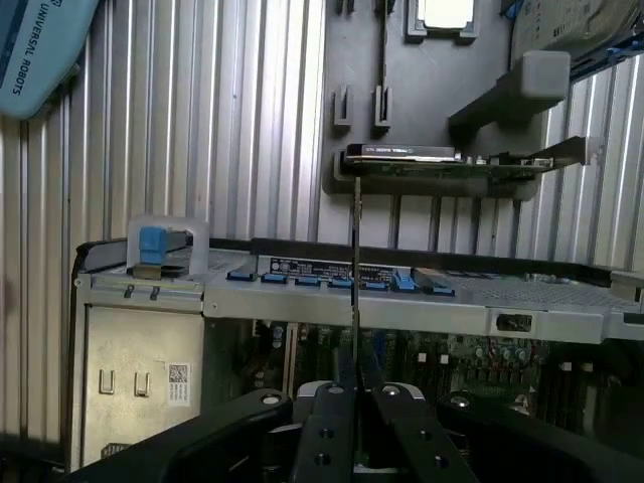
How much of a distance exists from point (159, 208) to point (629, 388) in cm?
45.2

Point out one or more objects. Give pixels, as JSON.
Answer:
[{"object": "ram", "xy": [356, 262]}]

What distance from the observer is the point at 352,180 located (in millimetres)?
340

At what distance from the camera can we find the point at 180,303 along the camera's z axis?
0.219 meters

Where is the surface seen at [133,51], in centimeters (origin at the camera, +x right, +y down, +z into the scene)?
(-17.6, -18.2, 36.7)

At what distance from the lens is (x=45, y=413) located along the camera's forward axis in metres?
0.391

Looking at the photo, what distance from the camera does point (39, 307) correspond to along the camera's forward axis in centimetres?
38.3

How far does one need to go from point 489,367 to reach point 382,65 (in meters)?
0.303

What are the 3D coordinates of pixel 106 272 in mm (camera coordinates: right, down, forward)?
(-124, 15, 226)

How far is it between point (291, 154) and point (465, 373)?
268 mm

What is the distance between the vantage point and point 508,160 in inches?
11.82

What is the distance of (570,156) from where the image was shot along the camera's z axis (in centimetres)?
27.4

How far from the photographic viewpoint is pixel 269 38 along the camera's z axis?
369 millimetres

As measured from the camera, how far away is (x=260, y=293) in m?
0.217

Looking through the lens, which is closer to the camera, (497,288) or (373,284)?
(373,284)

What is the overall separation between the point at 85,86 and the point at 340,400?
1.306 feet

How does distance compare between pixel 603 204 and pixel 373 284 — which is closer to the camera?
pixel 373 284

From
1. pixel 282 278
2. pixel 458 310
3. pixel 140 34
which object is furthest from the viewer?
pixel 140 34
